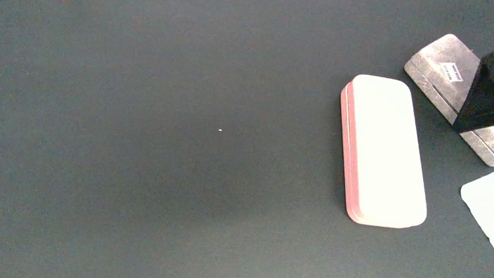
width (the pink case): 74 millimetres
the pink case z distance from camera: 273 millimetres
